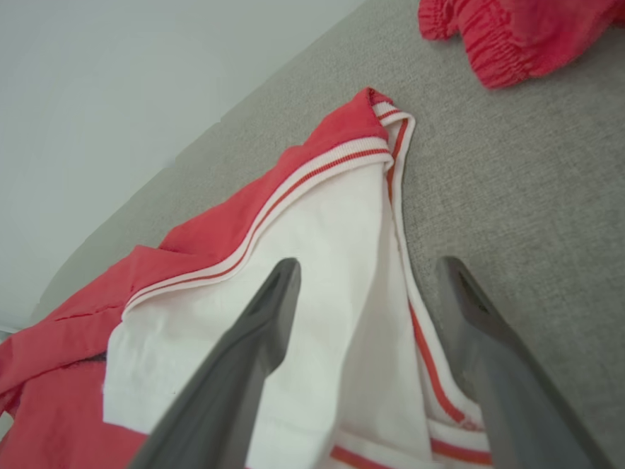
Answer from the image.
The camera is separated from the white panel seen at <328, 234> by 5.7 inches.
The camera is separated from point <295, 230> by 6.2 inches.
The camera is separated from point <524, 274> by 4.0 inches.
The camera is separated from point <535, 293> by 3.9 inches.
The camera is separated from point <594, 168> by 4.0 inches.
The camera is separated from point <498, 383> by 2.5 inches.
